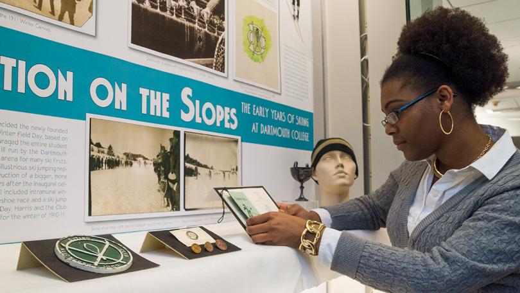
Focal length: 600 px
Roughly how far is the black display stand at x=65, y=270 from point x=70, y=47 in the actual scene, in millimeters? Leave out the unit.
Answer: 524
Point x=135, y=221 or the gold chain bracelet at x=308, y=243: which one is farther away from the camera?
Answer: point x=135, y=221
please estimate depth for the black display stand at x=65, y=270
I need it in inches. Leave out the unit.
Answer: 37
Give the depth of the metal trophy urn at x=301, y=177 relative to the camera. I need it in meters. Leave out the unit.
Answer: 1.80
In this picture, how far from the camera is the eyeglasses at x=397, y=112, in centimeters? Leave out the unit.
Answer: 127
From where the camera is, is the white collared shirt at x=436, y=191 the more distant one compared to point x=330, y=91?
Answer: Nope
